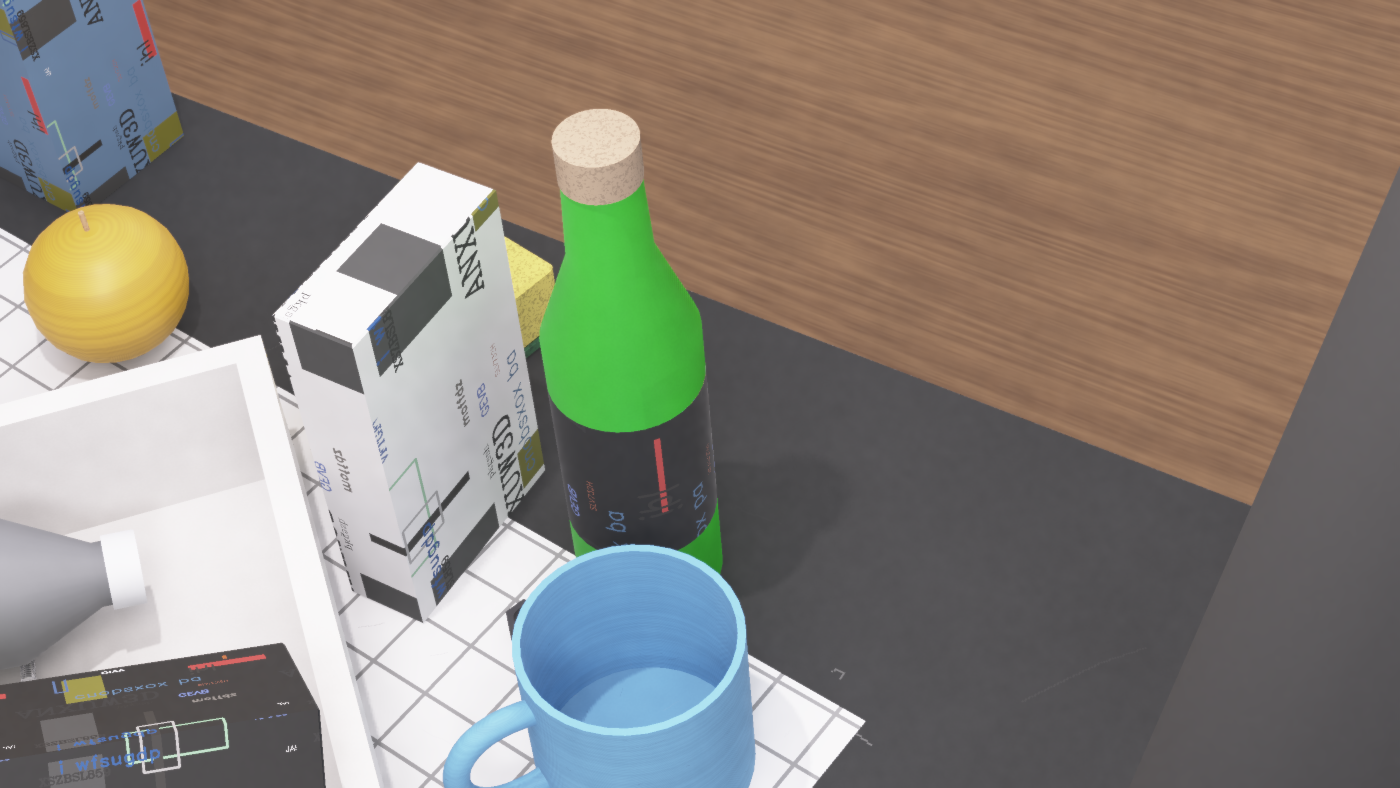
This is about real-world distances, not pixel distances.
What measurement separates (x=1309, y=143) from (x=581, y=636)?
1.388m

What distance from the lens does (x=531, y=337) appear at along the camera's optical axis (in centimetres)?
99.8

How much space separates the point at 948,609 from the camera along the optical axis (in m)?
0.896

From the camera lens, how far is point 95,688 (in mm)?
738

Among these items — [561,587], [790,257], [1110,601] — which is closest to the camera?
[561,587]

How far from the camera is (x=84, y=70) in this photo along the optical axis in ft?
3.440

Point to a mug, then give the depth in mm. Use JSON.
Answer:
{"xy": [626, 672], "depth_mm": 879}

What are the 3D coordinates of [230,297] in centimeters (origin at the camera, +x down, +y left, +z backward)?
(-4.5, 22.0, -104.4)

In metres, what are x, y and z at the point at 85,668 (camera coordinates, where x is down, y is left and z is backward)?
(0.111, 0.248, -0.899)

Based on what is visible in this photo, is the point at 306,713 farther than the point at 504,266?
No

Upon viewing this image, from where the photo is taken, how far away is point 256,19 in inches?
89.91

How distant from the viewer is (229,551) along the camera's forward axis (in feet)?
3.068

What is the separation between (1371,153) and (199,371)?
1417 mm

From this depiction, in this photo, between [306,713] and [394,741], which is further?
[394,741]

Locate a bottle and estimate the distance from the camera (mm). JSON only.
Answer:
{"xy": [625, 358], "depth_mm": 794}

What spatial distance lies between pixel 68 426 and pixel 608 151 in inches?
11.47

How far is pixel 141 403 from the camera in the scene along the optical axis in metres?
0.908

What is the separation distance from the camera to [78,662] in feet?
2.956

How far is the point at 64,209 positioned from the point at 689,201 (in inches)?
40.02
